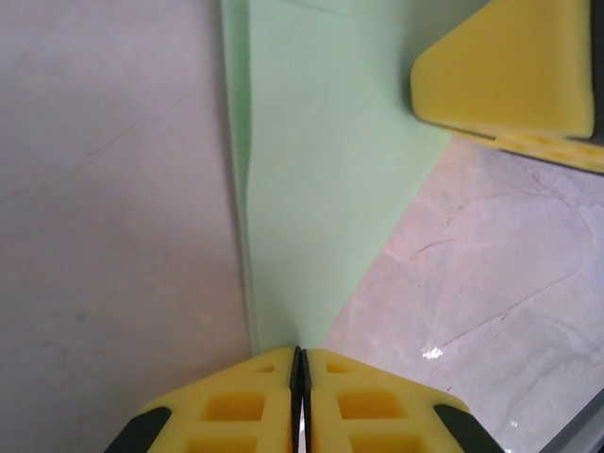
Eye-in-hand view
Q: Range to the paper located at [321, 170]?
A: around 8.9 cm
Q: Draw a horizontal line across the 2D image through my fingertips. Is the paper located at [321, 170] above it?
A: yes
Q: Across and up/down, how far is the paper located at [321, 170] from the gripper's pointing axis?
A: 0.5 cm right, 4.6 cm up
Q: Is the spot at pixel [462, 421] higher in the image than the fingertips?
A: no
